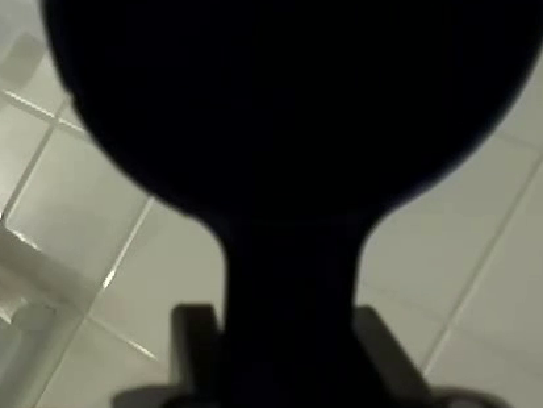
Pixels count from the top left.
Q1. In three-dimensional space, how far apart are pixel (26, 53) and pixel (138, 299)? Tell me briefly.
A1. That's roughly 22.9 cm.

Q2. Along the viewing direction, how far away is pixel (51, 291)? Tell me briefly.
A2. The camera is 70.3 cm from pixel (51, 291).

Q3. In three-dimensional space, how far apart are pixel (149, 407) and pixel (542, 270)? Tell me briefly.
A3. About 46.8 cm.

